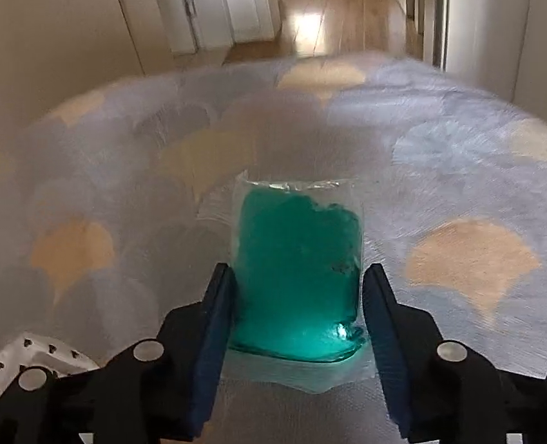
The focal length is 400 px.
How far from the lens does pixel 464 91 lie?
0.711 ft

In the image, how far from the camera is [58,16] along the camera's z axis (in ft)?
2.193

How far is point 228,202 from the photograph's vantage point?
0.202 m

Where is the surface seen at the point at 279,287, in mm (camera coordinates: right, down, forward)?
(2, 20, 118)

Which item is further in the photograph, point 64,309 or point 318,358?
point 64,309

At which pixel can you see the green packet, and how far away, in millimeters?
(297,272), 120 millimeters

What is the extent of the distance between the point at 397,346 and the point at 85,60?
931mm

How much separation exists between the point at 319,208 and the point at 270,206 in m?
0.015

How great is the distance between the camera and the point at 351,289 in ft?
0.387

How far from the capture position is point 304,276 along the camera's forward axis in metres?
0.119

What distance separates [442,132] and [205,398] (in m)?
0.182

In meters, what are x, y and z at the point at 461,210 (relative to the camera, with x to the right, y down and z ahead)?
(0.087, -0.004, 0.169)

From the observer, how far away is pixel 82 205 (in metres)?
0.224

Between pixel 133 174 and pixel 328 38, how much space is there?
2.098 m

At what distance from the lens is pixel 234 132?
0.773ft

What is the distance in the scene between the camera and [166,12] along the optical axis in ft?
6.606

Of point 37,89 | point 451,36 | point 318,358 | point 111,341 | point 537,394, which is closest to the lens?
point 537,394

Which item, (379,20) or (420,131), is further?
(379,20)
